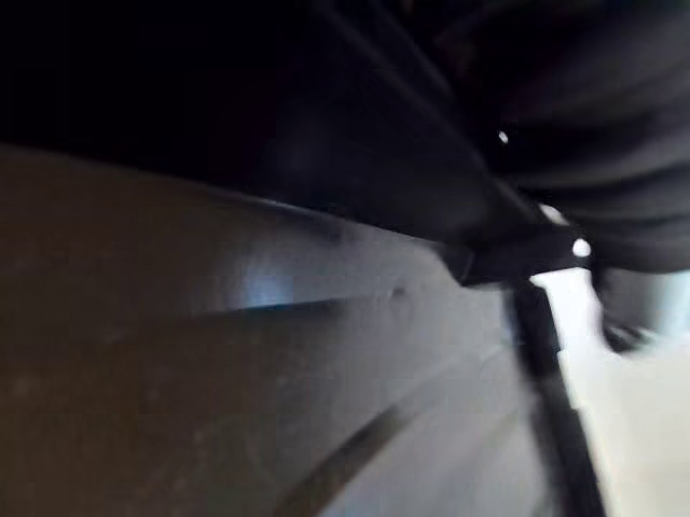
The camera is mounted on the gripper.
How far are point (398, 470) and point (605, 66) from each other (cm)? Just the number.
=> 16.3
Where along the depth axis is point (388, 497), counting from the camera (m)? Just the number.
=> 0.122
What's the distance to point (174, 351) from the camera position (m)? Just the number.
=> 0.074
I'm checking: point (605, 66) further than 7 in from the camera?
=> No
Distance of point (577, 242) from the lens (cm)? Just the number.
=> 17.3
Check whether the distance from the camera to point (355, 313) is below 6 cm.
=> No
